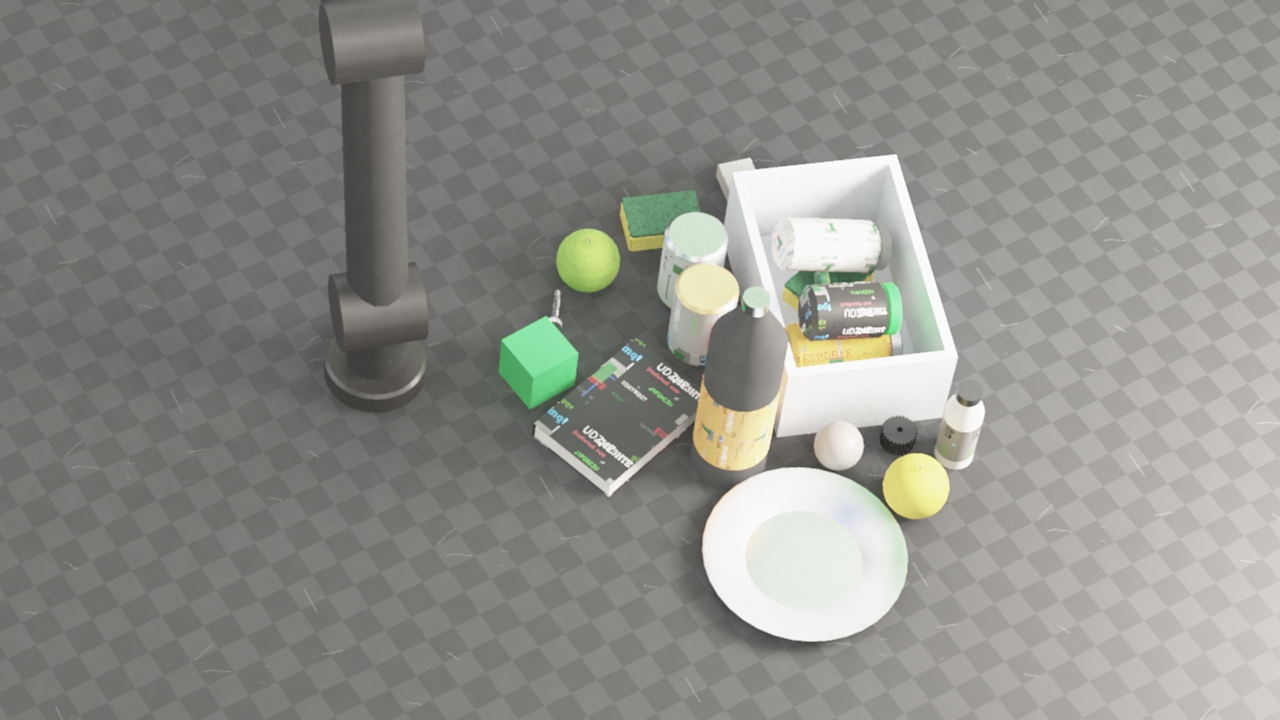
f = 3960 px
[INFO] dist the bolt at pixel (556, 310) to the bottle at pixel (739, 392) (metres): 0.35
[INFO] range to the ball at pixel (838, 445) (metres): 4.55
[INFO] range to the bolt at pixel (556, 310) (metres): 4.67
